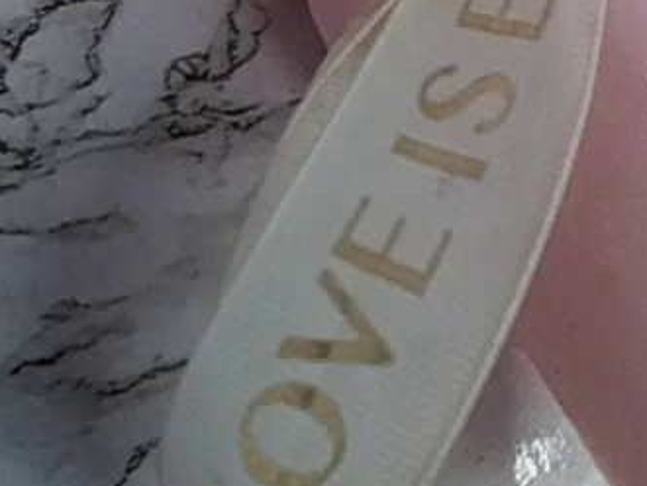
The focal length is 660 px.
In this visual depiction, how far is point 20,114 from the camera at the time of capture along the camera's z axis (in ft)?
0.320

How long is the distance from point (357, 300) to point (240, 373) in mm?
14

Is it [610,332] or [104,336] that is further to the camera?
[104,336]

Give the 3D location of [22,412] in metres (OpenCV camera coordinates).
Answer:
(-0.044, 0.025, 0.087)

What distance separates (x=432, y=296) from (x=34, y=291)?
65mm

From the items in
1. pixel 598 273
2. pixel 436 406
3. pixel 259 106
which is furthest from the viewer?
pixel 259 106

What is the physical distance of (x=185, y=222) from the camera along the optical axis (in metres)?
0.104

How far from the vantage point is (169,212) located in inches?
4.09

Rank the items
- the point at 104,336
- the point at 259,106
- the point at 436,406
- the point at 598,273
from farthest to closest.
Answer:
the point at 259,106
the point at 104,336
the point at 598,273
the point at 436,406

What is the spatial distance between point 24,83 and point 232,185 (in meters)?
0.039

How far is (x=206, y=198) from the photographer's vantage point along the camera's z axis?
10.7 cm

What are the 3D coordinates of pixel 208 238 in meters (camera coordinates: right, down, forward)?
(-0.018, -0.001, 0.105)

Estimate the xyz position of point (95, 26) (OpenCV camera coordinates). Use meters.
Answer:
(-0.039, -0.038, 0.106)

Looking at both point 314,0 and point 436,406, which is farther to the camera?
point 314,0

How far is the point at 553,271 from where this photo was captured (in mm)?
77

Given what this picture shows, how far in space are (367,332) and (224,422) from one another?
18mm

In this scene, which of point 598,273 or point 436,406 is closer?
point 436,406

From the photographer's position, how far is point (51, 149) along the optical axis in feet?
0.323

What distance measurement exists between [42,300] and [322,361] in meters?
0.056

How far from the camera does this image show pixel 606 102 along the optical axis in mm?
65

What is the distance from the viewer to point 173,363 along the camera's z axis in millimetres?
98

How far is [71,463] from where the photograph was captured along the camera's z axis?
88 millimetres
